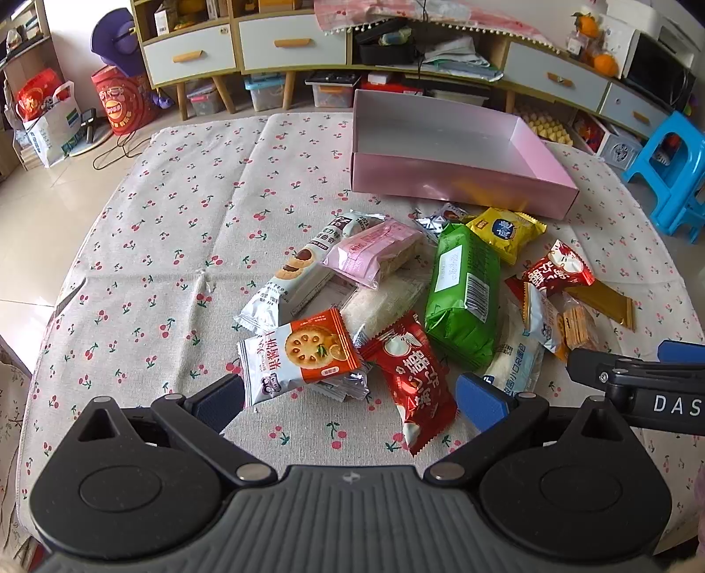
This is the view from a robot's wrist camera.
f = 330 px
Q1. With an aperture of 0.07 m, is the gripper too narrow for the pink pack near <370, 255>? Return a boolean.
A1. false

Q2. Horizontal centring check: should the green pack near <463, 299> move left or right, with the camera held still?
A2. left

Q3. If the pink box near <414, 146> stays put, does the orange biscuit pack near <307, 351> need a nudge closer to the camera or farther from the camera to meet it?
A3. farther

